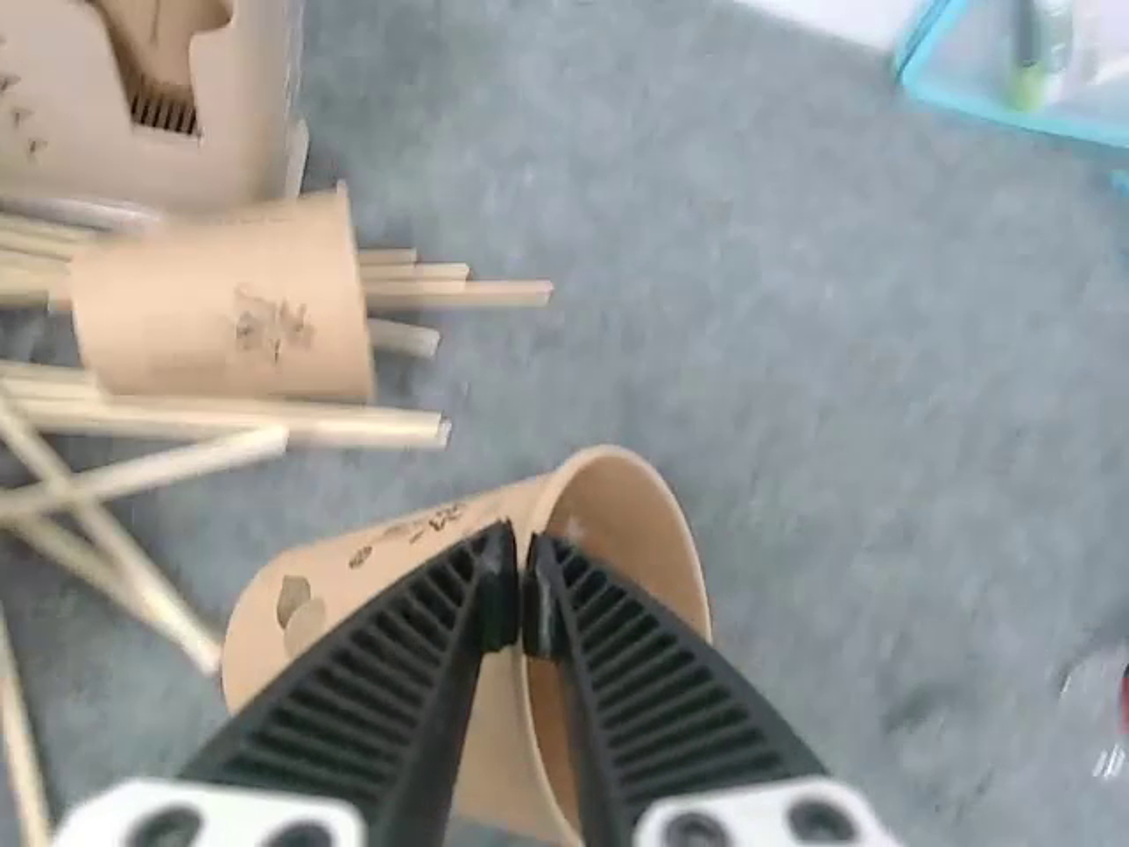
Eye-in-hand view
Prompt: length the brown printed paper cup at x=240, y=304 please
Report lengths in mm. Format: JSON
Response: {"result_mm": 88}

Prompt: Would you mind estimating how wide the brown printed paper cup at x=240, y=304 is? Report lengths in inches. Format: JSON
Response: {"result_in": 2.3}

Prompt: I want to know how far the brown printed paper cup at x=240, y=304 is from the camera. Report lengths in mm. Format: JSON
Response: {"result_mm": 258}

